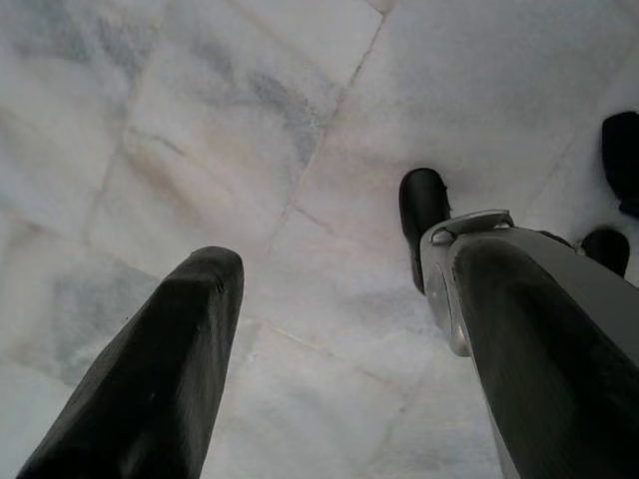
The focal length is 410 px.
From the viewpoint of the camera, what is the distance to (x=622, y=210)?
57.2 centimetres

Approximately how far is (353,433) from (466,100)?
54.4cm

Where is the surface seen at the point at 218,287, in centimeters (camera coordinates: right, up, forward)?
(-2.0, -0.9, 7.7)

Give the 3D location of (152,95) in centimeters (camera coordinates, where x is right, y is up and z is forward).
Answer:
(-24.9, 21.5, 59.4)

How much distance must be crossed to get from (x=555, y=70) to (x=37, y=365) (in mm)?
932

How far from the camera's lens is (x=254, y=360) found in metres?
0.653

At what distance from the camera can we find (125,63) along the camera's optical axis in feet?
1.920

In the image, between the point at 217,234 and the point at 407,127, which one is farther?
the point at 217,234

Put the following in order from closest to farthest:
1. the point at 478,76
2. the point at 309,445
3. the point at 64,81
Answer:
1. the point at 478,76
2. the point at 64,81
3. the point at 309,445

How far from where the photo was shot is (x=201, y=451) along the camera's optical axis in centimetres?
7.1

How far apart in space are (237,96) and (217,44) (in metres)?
0.074

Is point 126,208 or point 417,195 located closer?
point 417,195

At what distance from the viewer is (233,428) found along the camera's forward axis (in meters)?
0.678

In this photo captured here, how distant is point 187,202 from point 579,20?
0.600 m

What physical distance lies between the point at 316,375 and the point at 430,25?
0.542 m

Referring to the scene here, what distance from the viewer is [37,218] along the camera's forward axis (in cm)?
64.5

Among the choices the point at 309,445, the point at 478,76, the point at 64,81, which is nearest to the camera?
the point at 478,76

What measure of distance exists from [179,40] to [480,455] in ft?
2.611

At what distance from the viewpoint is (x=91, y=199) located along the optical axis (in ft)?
2.076

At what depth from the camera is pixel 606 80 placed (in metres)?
0.541

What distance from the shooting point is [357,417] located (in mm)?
663

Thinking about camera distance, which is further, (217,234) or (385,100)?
(217,234)

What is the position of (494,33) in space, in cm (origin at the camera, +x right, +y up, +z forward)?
(23.1, 27.7, 53.4)
